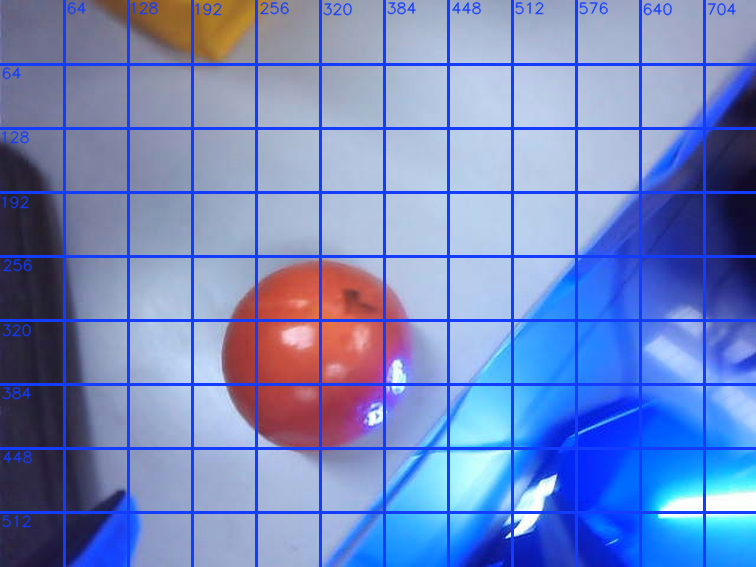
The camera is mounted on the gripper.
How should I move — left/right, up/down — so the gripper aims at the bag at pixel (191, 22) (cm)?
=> 10.0 cm to the left; 6.2 cm up.
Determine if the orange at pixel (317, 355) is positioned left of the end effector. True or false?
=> True.
